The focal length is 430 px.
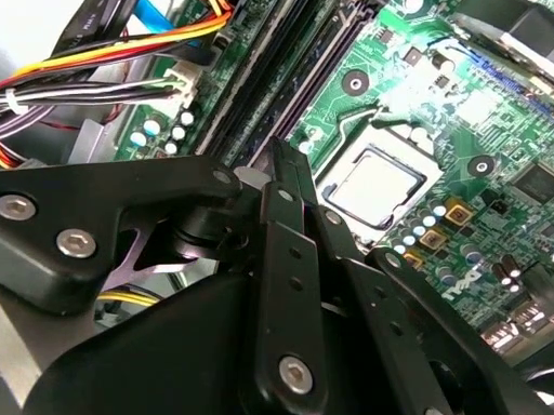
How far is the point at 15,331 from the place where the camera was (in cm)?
6.4

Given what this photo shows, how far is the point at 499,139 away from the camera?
0.20m

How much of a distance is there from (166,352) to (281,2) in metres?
0.13

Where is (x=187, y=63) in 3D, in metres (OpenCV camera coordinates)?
(-0.038, -0.062, 0.180)

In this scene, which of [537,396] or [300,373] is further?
[537,396]

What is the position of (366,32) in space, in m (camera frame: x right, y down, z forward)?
(0.037, -0.073, 0.180)

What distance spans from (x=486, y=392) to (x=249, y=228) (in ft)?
0.21

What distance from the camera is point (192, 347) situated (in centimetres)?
6.7

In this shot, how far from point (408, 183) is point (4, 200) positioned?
180mm

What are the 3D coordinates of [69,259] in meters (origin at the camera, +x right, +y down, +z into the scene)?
(-0.033, 0.008, 0.067)

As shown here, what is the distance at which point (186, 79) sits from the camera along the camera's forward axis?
170 millimetres

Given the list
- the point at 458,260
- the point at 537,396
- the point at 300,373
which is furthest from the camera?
the point at 458,260

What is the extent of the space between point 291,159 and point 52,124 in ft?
0.48

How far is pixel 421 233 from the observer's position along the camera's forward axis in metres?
0.23

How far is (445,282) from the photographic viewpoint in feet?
0.79

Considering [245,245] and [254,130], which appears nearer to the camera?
[245,245]

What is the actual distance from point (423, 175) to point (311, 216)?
103 millimetres

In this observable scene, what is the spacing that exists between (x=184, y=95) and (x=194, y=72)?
10 millimetres

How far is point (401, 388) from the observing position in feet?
0.23

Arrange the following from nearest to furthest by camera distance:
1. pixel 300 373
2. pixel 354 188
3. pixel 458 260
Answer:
pixel 300 373 → pixel 354 188 → pixel 458 260

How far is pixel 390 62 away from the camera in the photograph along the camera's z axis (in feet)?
0.61

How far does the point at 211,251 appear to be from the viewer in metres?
0.11
